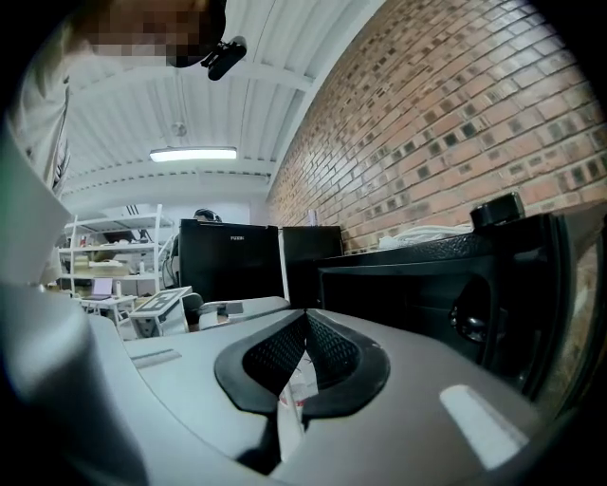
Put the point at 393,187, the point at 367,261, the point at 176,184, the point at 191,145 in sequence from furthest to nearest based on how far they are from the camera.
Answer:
the point at 176,184, the point at 191,145, the point at 393,187, the point at 367,261

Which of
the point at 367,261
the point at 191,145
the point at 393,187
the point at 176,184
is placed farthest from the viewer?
the point at 176,184

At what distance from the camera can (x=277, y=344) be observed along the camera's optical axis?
0.073 metres

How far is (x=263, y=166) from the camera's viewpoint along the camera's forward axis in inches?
101.28

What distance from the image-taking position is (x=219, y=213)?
262.8 cm

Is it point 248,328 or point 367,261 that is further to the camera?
point 367,261

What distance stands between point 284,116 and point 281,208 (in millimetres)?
1324

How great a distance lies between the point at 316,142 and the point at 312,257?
941 millimetres

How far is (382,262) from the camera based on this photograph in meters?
0.167

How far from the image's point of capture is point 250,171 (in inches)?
104.21

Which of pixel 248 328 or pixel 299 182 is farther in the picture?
pixel 299 182

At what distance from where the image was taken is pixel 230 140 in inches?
73.03

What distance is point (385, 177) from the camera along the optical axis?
1.781ft

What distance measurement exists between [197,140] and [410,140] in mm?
2668

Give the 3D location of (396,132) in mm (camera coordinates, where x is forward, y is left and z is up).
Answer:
(451, -383, 447)

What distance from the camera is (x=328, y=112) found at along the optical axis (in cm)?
84.6

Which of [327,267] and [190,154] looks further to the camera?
[190,154]

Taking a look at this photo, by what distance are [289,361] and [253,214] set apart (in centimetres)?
304.2

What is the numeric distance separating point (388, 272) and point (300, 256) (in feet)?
1.807

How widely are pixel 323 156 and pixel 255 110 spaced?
140.9cm

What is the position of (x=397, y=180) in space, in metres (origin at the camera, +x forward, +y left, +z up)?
(0.491, -0.372, 0.236)

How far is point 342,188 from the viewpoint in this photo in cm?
80.8

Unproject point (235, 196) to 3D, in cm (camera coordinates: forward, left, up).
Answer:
(271.8, 142.8, 90.3)
